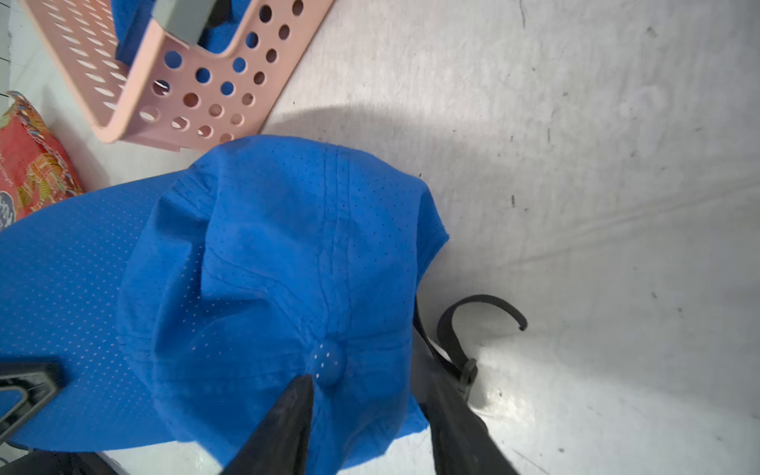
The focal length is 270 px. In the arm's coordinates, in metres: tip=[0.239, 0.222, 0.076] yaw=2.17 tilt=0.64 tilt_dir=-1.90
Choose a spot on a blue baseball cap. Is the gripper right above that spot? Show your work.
Blue baseball cap: pixel (212, 281)
Spot straight below the gripper: (416, 336)
Error right in the picture: about -0.062 m
Error up in the picture: about 0.034 m
Picture right, in the arm's axes = (cos(yaw), sin(yaw)) = (cos(2.17), sin(2.17)) = (-0.564, 0.826)
Picture up, in the arm's axes = (-sin(yaw), cos(yaw)) = (-0.826, -0.564)
Move = error right * picture right + error up * picture up = -0.062 * (-0.564, 0.826) + 0.034 * (-0.826, -0.564) = (0.007, -0.070) m
Goal = tip + move = (0.239, 0.222) + (0.007, -0.070) = (0.246, 0.152) m
Distance to move = sqrt(0.007^2 + (-0.070)^2) = 0.070 m
Lined up (within 0.02 m)? 0.070 >= 0.02, so no
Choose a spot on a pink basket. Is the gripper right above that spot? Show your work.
Pink basket: pixel (149, 104)
Spot straight below the gripper: (416, 336)
Error right in the picture: about -0.115 m
Error up in the picture: about 0.112 m
Picture right, in the arm's axes = (cos(yaw), sin(yaw)) = (cos(2.17), sin(2.17)) = (-0.564, 0.826)
Picture up, in the arm's axes = (-sin(yaw), cos(yaw)) = (-0.826, -0.564)
Move = error right * picture right + error up * picture up = -0.115 * (-0.564, 0.826) + 0.112 * (-0.826, -0.564) = (-0.028, -0.158) m
Goal = tip + move = (0.239, 0.222) + (-0.028, -0.158) = (0.211, 0.064) m
Distance to move = sqrt((-0.028)^2 + (-0.158)^2) = 0.160 m
Lined up (within 0.02 m)? 0.160 >= 0.02, so no
